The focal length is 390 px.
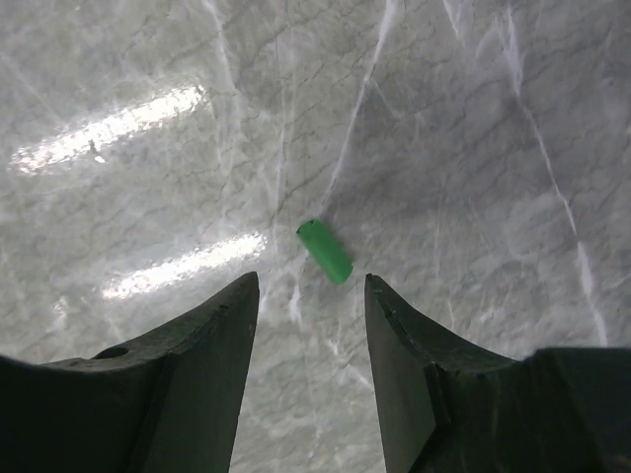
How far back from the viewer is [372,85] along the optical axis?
0.498ft

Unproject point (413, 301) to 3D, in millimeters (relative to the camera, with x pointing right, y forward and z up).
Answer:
(49, 194, -33)

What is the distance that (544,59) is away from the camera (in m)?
0.147

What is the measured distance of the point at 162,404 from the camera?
64 mm

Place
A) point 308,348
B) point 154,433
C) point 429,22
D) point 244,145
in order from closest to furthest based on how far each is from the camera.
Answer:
point 154,433
point 429,22
point 244,145
point 308,348

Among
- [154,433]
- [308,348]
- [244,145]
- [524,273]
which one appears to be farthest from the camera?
[308,348]

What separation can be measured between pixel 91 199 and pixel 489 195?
177 mm

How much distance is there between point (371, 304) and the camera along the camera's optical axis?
12.5 centimetres

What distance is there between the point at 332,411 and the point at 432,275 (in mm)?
103

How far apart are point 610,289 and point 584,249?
0.100ft

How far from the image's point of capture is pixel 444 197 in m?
0.171

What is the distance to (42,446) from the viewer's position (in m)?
0.043

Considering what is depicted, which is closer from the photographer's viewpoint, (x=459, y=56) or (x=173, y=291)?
(x=459, y=56)

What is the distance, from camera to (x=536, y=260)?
183 millimetres

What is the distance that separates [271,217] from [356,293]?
0.187 ft

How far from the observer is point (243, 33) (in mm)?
145

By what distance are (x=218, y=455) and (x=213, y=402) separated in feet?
0.054

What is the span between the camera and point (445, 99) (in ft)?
0.503

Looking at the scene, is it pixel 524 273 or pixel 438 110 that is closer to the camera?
pixel 438 110

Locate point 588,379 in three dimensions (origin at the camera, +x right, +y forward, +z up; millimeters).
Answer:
(23, 32, -12)

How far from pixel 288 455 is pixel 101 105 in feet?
0.722

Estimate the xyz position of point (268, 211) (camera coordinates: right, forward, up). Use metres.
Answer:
(-0.021, 0.174, 0.011)

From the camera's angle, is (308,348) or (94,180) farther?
(308,348)
